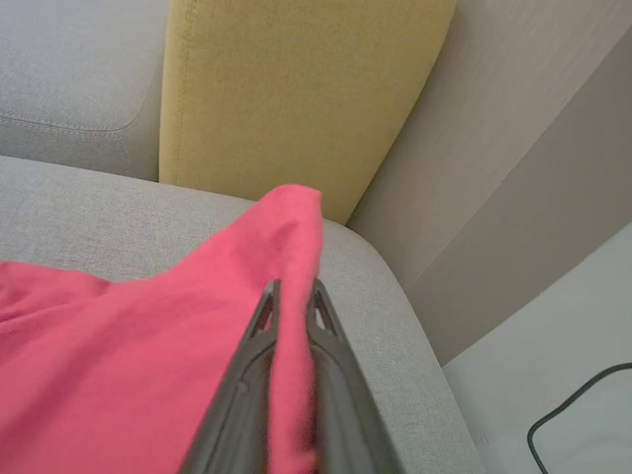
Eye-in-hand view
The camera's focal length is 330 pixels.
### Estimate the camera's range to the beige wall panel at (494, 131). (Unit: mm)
Around 356 millimetres.

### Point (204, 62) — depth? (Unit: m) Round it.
It's 0.35 metres away.

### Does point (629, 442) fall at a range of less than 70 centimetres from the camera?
yes

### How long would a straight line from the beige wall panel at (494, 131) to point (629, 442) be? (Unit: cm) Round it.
I get 41 centimetres.

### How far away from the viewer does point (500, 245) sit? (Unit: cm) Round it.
The camera is 40 centimetres from point (500, 245).

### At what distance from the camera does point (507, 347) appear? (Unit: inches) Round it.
Depth: 21 inches.

